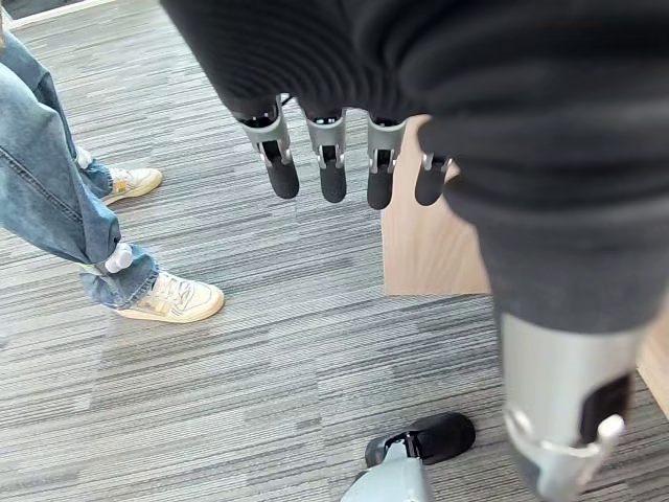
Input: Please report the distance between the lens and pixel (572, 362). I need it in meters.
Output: 0.067 meters
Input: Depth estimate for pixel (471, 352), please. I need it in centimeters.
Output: 58.3 centimeters
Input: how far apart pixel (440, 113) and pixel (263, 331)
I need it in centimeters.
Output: 64.2 centimeters
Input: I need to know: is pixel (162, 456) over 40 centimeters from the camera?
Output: yes
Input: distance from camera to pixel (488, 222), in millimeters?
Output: 63 millimeters
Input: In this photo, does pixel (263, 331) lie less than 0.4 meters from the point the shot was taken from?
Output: no
